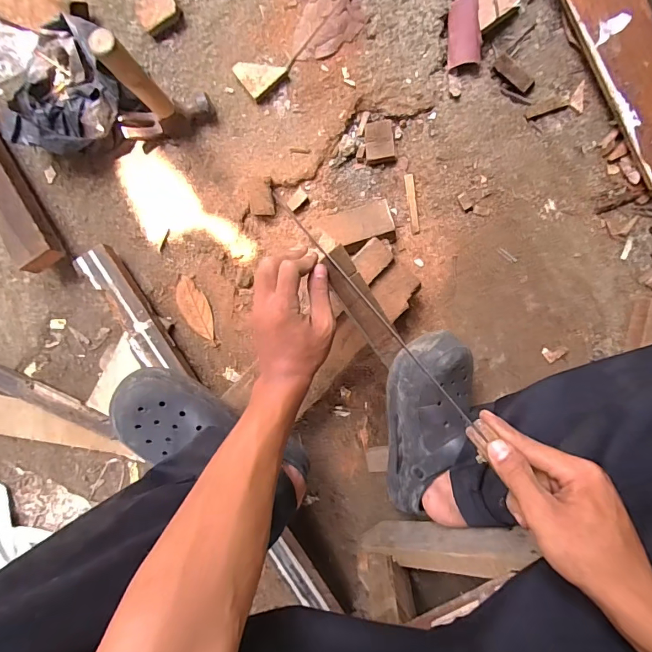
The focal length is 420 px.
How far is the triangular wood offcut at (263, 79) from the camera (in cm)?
61.1
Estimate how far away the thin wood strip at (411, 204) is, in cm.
62.9
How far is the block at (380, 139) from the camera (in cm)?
61.9
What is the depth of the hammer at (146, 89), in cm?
52.4
